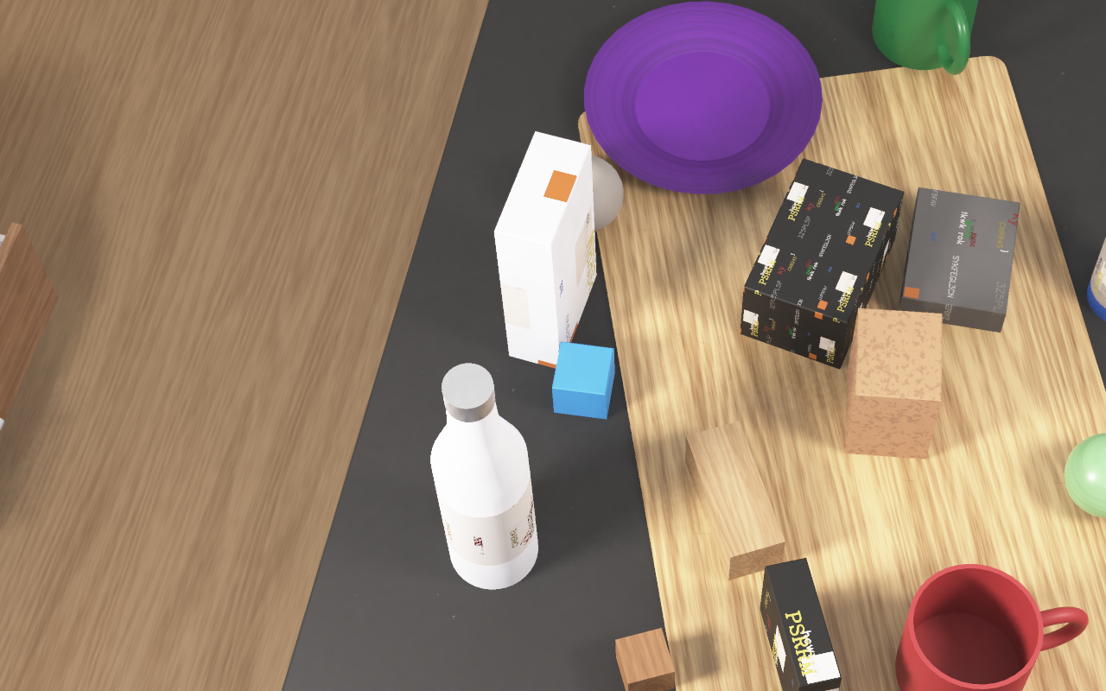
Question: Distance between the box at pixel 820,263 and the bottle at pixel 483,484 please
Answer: I'd say 0.3 m.

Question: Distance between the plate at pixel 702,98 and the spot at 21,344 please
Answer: I'd say 1.0 m.

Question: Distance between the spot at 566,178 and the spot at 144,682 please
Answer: I'd say 1.2 m.

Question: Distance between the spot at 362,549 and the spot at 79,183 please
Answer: I'd say 1.4 m.

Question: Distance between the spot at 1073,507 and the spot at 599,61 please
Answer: I'd say 0.5 m.

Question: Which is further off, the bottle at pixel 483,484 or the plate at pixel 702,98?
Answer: The plate is the more distant one.

